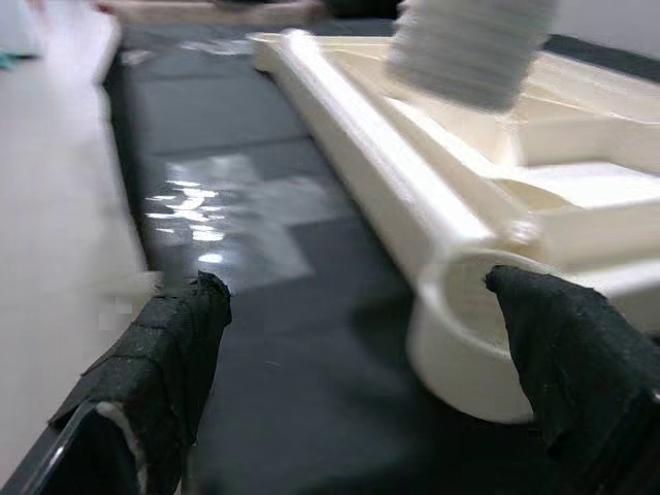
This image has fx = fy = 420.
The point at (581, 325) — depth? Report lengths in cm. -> Around 7.1 centimetres.
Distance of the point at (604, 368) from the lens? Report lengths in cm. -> Around 6.5 centimetres.
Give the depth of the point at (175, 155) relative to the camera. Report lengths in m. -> Around 0.296 metres.
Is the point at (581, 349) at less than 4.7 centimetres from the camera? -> No.
